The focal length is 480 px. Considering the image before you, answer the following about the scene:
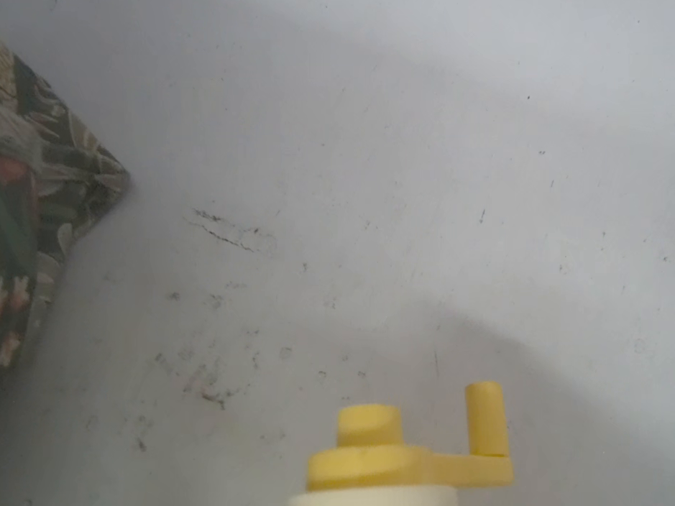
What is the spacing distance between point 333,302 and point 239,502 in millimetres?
73

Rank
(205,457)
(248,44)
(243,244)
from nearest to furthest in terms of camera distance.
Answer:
1. (205,457)
2. (243,244)
3. (248,44)

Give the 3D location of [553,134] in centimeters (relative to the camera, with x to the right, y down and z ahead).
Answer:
(9.5, -4.7, 21.4)

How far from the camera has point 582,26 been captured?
24.3cm

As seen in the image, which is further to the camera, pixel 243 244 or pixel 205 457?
pixel 243 244

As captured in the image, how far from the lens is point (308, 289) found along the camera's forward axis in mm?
187

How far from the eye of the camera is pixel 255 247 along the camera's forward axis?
19.7 cm

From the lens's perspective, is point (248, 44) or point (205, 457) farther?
point (248, 44)

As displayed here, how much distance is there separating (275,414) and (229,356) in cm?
2.7

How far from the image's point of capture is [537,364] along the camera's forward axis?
169mm

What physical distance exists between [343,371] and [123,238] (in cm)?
10.4

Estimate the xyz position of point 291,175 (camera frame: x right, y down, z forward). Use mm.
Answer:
(-19, -30, 212)

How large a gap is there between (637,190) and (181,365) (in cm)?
19.4

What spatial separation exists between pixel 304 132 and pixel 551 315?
126 millimetres

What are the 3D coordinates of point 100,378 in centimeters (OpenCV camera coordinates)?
(-8.6, 4.3, 17.7)

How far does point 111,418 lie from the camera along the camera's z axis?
0.559 feet

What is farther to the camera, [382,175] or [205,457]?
[382,175]

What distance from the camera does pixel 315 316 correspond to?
0.182m

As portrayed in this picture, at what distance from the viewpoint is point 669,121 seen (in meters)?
0.214

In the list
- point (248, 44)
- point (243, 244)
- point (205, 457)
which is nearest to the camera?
point (205, 457)

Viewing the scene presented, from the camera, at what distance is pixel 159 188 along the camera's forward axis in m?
0.212

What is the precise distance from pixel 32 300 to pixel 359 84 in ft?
0.513

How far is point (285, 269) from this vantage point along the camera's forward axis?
19.2 cm
